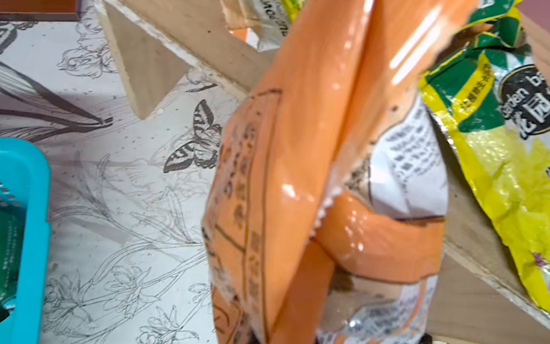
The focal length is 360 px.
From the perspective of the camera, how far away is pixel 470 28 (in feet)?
0.693

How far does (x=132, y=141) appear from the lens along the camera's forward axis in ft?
1.337

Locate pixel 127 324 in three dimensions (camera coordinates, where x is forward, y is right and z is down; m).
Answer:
(0.368, -0.137, 0.128)

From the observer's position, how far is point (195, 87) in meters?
0.437

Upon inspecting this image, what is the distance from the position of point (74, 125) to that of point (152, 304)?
19.3 cm

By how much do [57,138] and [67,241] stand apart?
0.333 ft

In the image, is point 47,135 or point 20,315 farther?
point 47,135

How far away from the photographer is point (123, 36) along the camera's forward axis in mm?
273

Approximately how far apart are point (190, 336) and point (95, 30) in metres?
0.336

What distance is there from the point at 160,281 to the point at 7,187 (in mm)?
157

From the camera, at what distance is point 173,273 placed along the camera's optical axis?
386 mm

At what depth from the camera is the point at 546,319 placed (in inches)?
8.59

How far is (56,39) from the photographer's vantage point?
0.416 meters

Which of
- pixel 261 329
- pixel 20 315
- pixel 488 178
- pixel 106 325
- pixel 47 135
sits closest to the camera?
pixel 261 329

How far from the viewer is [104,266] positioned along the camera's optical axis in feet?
1.231

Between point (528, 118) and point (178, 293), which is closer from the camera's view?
point (528, 118)

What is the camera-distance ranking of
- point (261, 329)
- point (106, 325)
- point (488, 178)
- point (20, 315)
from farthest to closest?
point (106, 325), point (20, 315), point (488, 178), point (261, 329)

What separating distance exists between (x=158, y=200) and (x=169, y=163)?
39 millimetres

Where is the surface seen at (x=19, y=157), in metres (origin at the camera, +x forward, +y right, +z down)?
(0.283, -0.193, -0.012)

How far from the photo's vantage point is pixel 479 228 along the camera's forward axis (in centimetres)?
22.1

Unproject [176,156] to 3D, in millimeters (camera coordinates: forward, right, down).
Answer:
(414, -109, -19)

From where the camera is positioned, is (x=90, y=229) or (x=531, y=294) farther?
(x=90, y=229)

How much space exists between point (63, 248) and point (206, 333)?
15.7 centimetres
